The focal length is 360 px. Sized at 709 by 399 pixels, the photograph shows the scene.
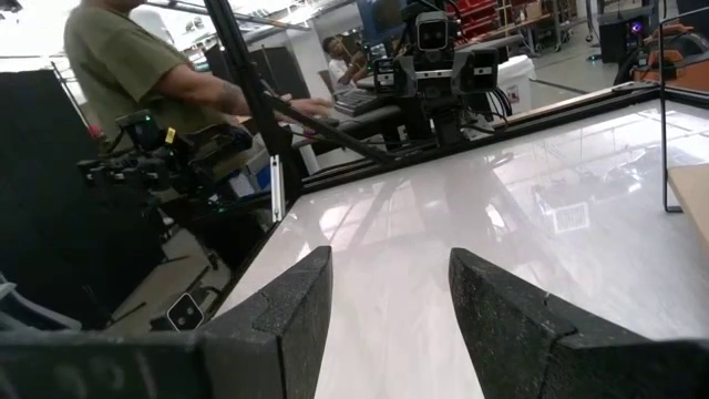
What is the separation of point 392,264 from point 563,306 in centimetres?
38.3

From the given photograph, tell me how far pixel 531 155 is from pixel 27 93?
2736 millimetres

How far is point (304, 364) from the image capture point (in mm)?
73

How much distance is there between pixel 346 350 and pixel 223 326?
302mm

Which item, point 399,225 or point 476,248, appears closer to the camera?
point 476,248

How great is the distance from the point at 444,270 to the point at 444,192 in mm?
217

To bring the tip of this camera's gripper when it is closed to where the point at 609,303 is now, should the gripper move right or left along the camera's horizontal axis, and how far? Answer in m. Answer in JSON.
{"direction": "right", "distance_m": 0.193}

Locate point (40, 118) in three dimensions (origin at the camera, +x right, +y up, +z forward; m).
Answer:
(-1.896, 0.496, 2.114)

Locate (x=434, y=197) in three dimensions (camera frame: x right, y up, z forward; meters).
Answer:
(0.122, 0.006, 0.581)

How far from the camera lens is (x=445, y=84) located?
572 mm

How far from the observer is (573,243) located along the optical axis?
37.1 cm

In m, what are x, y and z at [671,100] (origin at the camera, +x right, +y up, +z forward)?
(0.553, 0.179, 0.630)

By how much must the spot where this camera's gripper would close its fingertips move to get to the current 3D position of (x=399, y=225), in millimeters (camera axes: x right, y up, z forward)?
(49, -17, 426)

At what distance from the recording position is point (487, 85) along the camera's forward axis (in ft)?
1.814

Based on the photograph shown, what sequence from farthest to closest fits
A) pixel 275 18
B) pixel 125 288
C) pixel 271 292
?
1. pixel 275 18
2. pixel 125 288
3. pixel 271 292

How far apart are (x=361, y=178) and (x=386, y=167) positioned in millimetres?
59

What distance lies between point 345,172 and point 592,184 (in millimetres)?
508

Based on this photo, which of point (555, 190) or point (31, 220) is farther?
point (31, 220)

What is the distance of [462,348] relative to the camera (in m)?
0.297

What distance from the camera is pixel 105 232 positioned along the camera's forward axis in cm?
231.8

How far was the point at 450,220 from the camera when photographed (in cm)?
49.9

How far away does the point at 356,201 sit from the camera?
2.249 ft

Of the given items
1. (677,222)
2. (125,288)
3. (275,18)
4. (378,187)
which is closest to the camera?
(677,222)

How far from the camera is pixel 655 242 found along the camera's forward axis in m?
0.334

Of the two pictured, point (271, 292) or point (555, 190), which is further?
point (555, 190)

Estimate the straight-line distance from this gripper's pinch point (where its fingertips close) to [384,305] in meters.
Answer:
0.284

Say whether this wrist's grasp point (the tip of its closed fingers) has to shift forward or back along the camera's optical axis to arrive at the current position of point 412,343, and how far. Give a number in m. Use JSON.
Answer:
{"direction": "forward", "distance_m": 0.212}
